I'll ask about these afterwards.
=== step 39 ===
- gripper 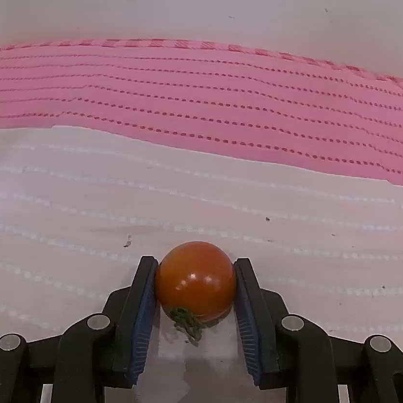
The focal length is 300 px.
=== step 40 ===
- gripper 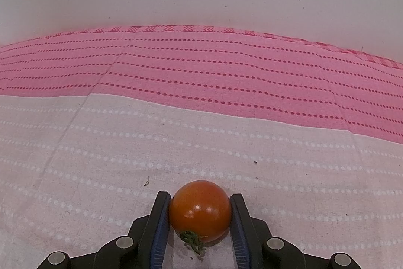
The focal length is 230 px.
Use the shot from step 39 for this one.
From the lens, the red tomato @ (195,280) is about 4 in away.
